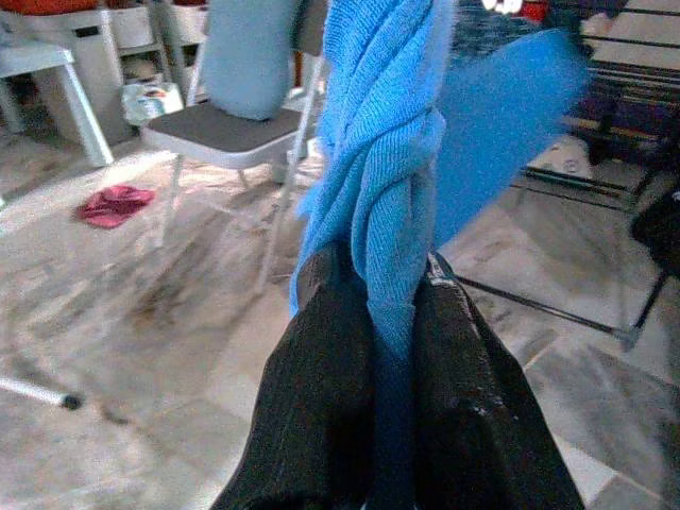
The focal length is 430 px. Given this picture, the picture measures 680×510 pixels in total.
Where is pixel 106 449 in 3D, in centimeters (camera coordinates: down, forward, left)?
(39.0, 84.9, 46.9)

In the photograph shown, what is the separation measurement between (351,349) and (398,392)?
12mm

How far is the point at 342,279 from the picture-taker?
2.90 inches

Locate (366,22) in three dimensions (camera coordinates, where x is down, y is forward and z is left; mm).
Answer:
(-42, 78, -4)

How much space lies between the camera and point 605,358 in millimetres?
1054

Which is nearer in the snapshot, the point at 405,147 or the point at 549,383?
the point at 405,147

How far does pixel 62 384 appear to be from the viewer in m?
0.950

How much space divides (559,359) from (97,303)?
1191 millimetres

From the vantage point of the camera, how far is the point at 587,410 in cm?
94.7

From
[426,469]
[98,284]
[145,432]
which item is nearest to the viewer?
[426,469]

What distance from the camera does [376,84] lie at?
74 mm

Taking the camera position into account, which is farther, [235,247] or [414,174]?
[235,247]

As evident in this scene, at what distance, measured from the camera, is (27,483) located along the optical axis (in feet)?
2.645

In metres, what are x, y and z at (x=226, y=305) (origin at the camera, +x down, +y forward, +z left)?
(0.141, 1.147, 0.311)

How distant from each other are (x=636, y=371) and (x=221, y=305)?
1.039 meters

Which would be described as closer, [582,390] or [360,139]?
[360,139]

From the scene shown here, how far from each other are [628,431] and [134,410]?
1045 millimetres

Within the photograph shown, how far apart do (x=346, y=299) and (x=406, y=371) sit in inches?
0.57

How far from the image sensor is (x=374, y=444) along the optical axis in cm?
6.4

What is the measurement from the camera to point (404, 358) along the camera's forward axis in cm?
6.8

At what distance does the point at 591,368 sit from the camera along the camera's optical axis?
3.384ft

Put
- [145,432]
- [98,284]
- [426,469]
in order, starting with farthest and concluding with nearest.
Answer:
[98,284]
[145,432]
[426,469]

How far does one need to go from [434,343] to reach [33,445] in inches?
42.29
